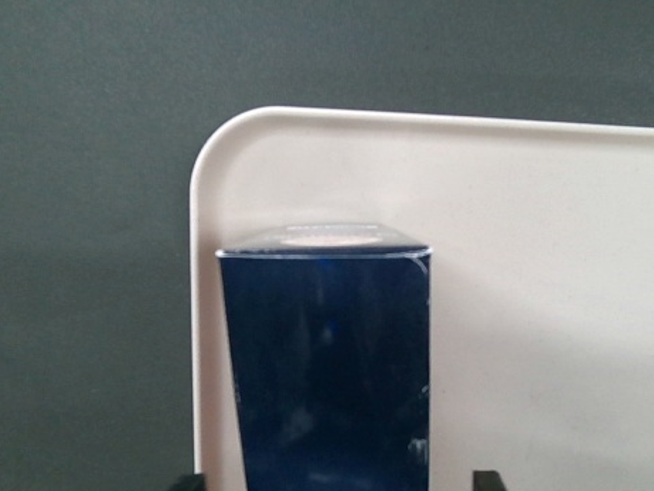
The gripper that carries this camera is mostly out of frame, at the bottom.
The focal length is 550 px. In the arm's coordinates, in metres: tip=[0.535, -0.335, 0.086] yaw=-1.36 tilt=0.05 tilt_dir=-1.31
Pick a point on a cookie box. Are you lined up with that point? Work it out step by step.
Cookie box: at (327, 411)
Spot straight below the gripper: (334, 480)
Error right in the image ~ 0.000 m
Error up in the image ~ 0.040 m
Image right, in the arm's axes = (cos(yaw), sin(yaw)) = (cos(-1.36), sin(-1.36)) = (0.209, -0.978)
Image up, in the arm's axes = (-sin(yaw), cos(yaw)) = (0.978, 0.209)
Move = error right * image right + error up * image up = 0.000 * (0.209, -0.978) + 0.040 * (0.978, 0.209) = (0.039, 0.008) m
Target = tip + move = (0.535, -0.335) + (0.039, 0.008) = (0.574, -0.327) m
Length of the move = sqrt(0.039**2 + 0.008**2) = 0.040 m
Lined up (within 0.02 m)? 0.040 >= 0.02, so no
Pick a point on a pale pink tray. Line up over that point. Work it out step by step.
Pale pink tray: at (626, 312)
Spot straight below the gripper: (334, 480)
Error right in the image ~ 0.127 m
Error up in the image ~ 0.035 m
Image right, in the arm's axes = (cos(yaw), sin(yaw)) = (cos(-1.36), sin(-1.36)) = (0.209, -0.978)
Image up, in the arm's axes = (-sin(yaw), cos(yaw)) = (0.978, 0.209)
Move = error right * image right + error up * image up = 0.127 * (0.209, -0.978) + 0.035 * (0.978, 0.209) = (0.061, -0.117) m
Target = tip + move = (0.535, -0.335) + (0.061, -0.117) = (0.596, -0.452) m
Length of the move = sqrt(0.061**2 + (-0.117)**2) = 0.132 m
Lined up already (within 0.02 m)? 0.132 >= 0.02, so no
